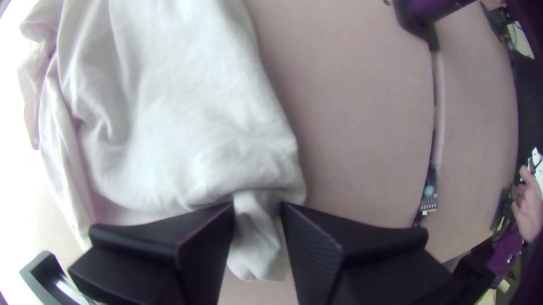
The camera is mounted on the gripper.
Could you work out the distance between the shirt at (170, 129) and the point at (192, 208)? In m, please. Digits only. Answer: 0.047
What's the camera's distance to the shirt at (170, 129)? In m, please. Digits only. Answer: 0.106
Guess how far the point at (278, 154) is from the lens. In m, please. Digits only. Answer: 0.101
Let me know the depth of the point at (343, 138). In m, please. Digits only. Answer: 0.116
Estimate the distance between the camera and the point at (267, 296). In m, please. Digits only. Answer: 0.139
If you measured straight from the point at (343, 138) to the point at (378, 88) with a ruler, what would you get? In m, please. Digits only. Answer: 0.045
